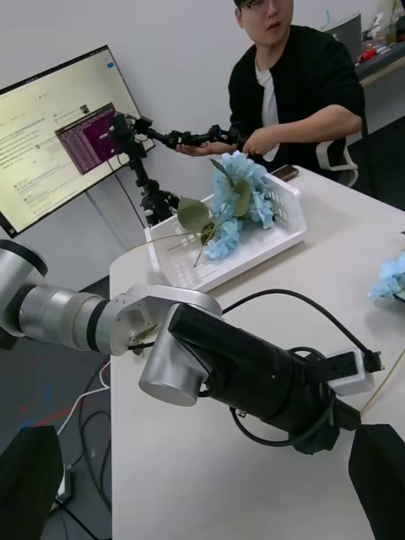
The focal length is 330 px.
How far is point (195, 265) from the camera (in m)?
0.888
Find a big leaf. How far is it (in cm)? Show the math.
Pixel: (190, 214)
Edges: (177, 214), (208, 214)
Size in pixels = 208 - 177 = 31 px
Actual size ~ 8.7 cm
Depth = focal length * actual size / size in pixels = 330 * 8.7 / 31 = 92.6 cm
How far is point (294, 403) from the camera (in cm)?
36.4
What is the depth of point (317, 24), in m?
2.172
